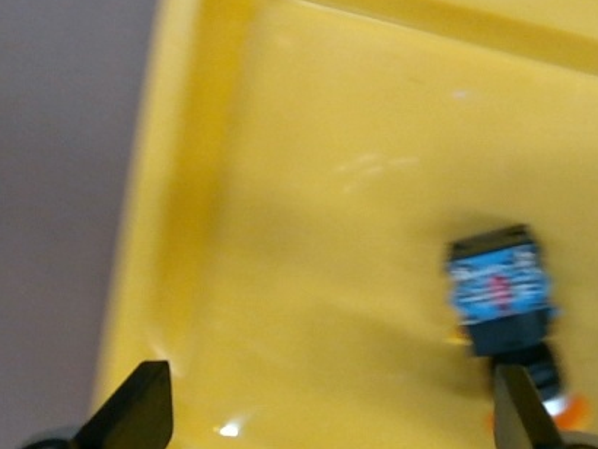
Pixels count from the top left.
I need to point straight at the orange-capped button seen at (575, 413). How much left/right, how much up/down? Approximately 85 mm right and 34 mm down.
how far ahead along the gripper direction is the yellow tray seen at (343, 112) Roughly 74 mm ahead of the tips.
How far away along the pointing direction is the orange-capped button seen at (575, 413) from the gripper fingertips? Close to 38 mm.
As the gripper's camera sees it, which way, up or down, to aim at the yellow tray seen at (343, 112)? Should be up.
